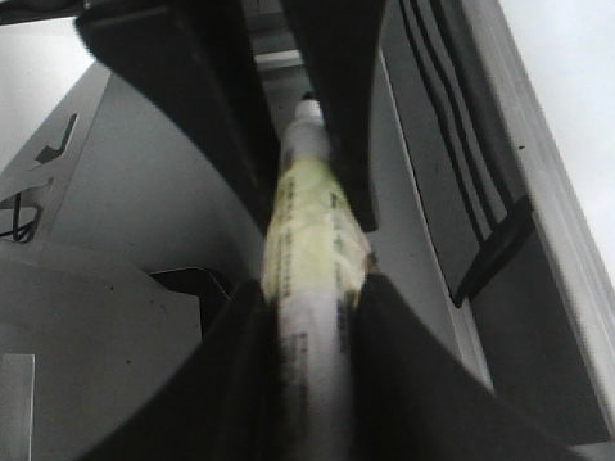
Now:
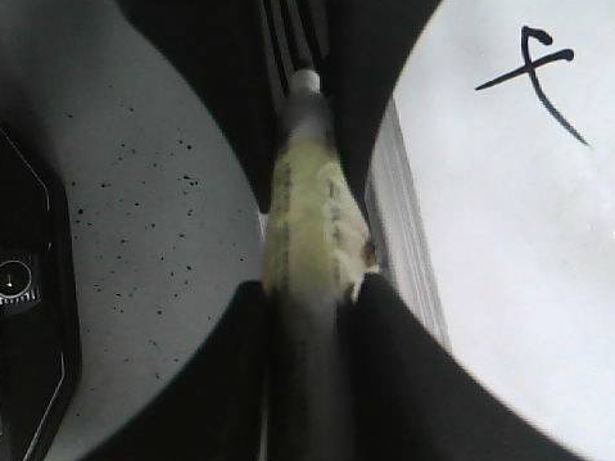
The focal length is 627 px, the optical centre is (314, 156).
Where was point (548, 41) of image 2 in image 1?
out of view
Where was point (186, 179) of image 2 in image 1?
hidden
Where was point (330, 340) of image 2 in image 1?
moved
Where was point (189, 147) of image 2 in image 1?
hidden
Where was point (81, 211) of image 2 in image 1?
hidden
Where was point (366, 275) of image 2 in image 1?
on the gripper
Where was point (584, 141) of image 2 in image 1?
out of view
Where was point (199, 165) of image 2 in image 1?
hidden
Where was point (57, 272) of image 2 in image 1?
hidden
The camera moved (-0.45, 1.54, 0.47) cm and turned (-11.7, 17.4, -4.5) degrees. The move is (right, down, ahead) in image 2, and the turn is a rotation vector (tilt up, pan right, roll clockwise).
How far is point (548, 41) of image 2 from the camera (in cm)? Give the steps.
Match in image 1: out of view, so can't triangulate
Estimated depth ≈ 25.8 cm
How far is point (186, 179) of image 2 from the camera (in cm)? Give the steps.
Match in image 1: hidden, so can't triangulate
Estimated depth ≈ 111.1 cm
